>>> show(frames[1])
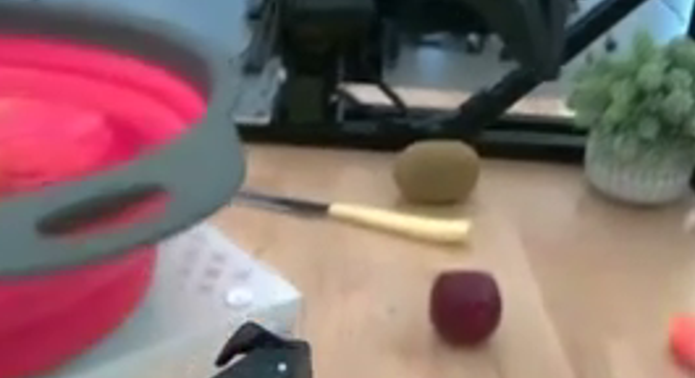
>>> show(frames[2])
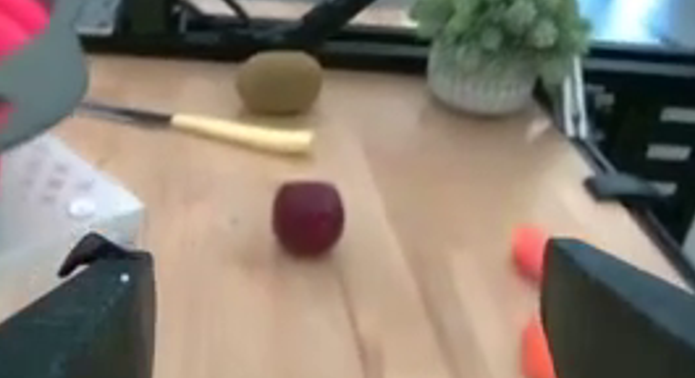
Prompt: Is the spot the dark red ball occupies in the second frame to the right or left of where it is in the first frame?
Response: left

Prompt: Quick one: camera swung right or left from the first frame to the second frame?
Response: right

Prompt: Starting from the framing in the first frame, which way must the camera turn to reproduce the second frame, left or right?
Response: right

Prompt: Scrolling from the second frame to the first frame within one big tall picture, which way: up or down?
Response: up

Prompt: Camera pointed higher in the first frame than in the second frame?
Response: yes

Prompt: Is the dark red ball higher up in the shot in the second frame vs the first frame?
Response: yes

